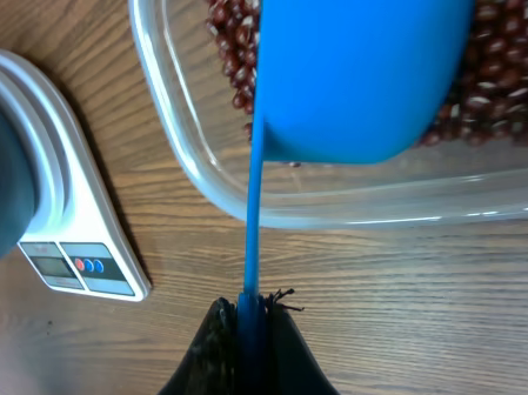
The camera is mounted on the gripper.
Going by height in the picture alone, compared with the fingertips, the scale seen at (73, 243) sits higher.
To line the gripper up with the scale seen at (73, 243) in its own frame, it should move 159 millimeters left and 109 millimeters down.
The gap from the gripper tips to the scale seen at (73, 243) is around 275 millimeters.
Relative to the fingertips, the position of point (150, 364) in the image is lower.
